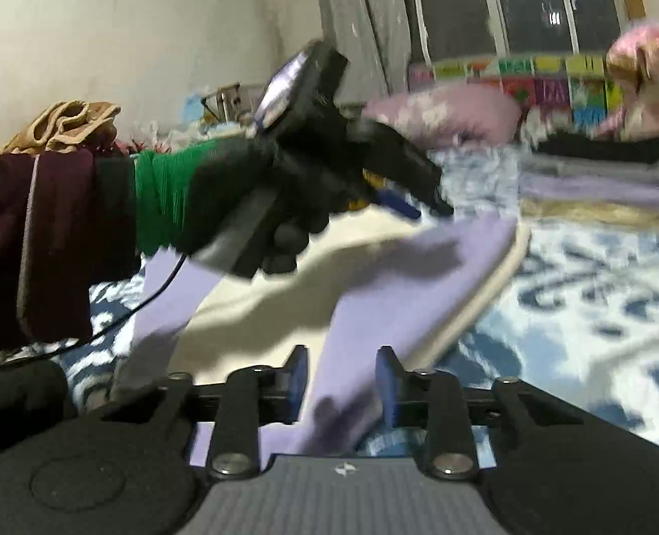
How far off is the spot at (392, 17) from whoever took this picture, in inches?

66.4

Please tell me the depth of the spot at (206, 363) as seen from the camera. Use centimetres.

26.1

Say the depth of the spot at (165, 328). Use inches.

12.5

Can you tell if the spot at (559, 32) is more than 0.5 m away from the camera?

yes

